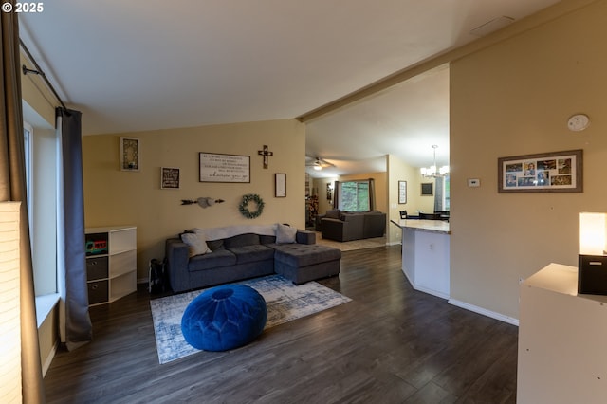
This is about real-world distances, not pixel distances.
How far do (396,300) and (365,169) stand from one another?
22.2 ft

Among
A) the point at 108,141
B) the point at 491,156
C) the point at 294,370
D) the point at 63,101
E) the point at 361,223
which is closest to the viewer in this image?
the point at 294,370

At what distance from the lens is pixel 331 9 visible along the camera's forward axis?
1969 millimetres

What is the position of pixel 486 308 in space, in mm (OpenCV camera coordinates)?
(2120, 1239, 2988)

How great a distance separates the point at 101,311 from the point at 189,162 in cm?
251

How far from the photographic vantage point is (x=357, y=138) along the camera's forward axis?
6.88 m

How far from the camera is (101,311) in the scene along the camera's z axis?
10.1 feet

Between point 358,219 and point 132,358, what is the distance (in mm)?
6694

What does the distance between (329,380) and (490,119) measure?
10.4 feet

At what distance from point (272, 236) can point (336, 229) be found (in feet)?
10.5

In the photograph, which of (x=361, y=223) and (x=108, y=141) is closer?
(x=108, y=141)

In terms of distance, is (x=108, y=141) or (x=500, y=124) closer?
(x=500, y=124)

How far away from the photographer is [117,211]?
12.9ft

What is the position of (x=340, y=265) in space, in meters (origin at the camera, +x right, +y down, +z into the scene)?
(0.68, 1.18, 4.82)

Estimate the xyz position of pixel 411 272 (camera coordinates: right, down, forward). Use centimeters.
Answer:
(173, 113, 413)

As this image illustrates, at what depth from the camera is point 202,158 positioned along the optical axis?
15.2ft

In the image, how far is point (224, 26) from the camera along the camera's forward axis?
74.3 inches

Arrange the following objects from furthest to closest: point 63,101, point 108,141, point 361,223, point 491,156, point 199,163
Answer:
point 361,223 > point 199,163 > point 108,141 > point 491,156 > point 63,101

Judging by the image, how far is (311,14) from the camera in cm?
200

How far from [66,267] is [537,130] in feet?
15.5

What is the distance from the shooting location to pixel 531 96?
8.69 feet

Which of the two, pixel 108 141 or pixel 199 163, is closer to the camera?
pixel 108 141

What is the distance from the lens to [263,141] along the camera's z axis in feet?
17.5
